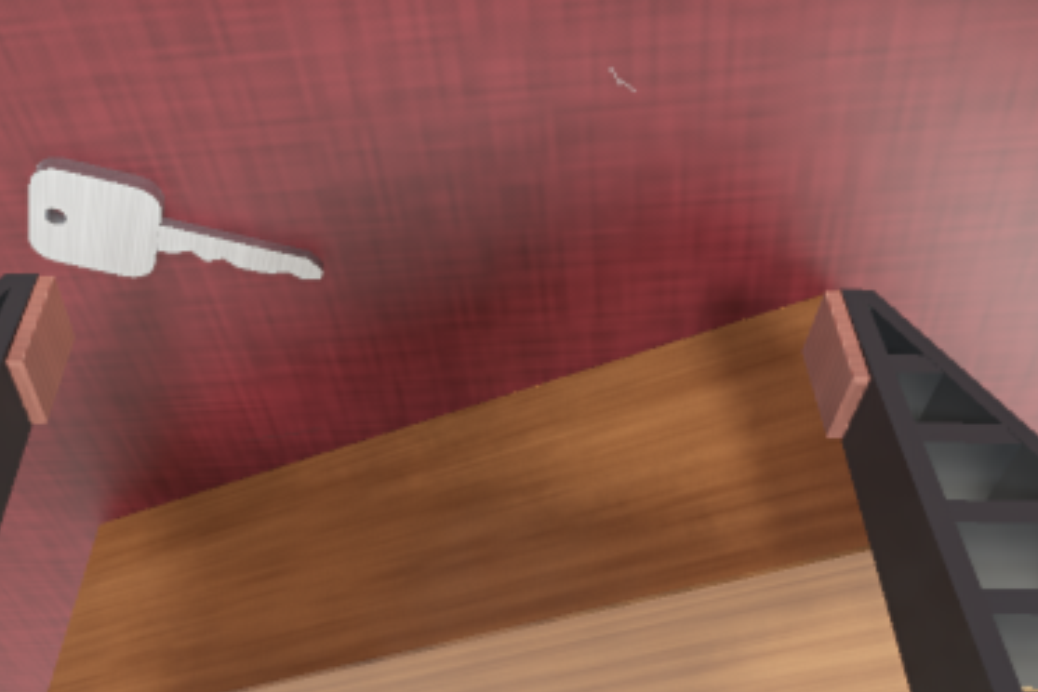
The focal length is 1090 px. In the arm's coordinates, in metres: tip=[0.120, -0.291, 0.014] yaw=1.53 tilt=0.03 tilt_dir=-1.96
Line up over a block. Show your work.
Block: pixel (523, 556)
Where the gripper would land: (452, 101)
Error right in the picture: about 0.016 m
Error up in the picture: about -0.072 m
Picture right, in the arm's axes = (cos(yaw), sin(yaw)) = (cos(1.53), sin(1.53)) = (0.041, 0.999)
Picture up, in the arm's axes = (-sin(yaw), cos(yaw)) = (-0.999, 0.041)
Move = error right * picture right + error up * picture up = 0.016 * (0.041, 0.999) + (-0.072) * (-0.999, 0.041) = (0.073, 0.013) m
New position = tip + move = (0.120, -0.291) + (0.073, 0.013) = (0.193, -0.278) m
Distance to move = sqrt(0.073^2 + 0.013^2) = 0.074 m
Lined up already (within 0.02 m)? 0.074 >= 0.02, so no
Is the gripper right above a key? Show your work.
Key: pixel (135, 227)
Where the gripper would land: (452, 101)
Error right in the picture: about -0.056 m
Error up in the picture: about -0.028 m
Picture right, in the arm's axes = (cos(yaw), sin(yaw)) = (cos(1.53), sin(1.53)) = (0.041, 0.999)
Picture up, in the arm's axes = (-sin(yaw), cos(yaw)) = (-0.999, 0.041)
Move = error right * picture right + error up * picture up = -0.056 * (0.041, 0.999) + (-0.028) * (-0.999, 0.041) = (0.026, -0.057) m
New position = tip + move = (0.120, -0.291) + (0.026, -0.057) = (0.146, -0.348) m
Distance to move = sqrt(0.026^2 + (-0.057)^2) = 0.063 m
Lined up (within 0.02 m)? 0.063 >= 0.02, so no
